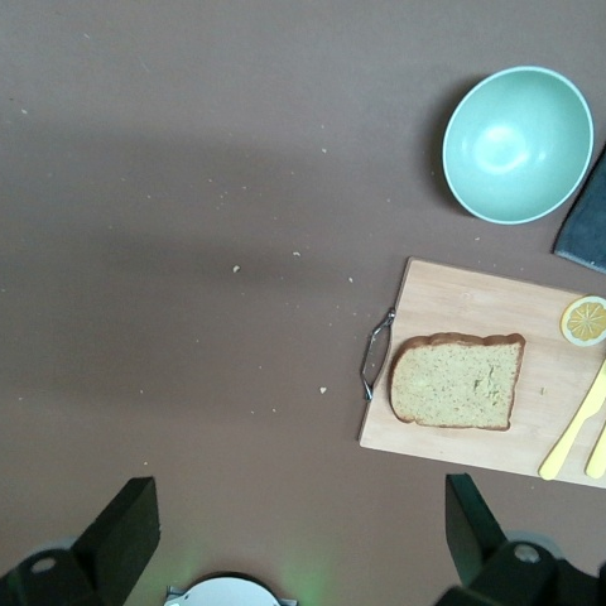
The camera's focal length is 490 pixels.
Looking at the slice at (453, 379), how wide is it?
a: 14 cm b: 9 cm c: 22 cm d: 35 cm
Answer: a
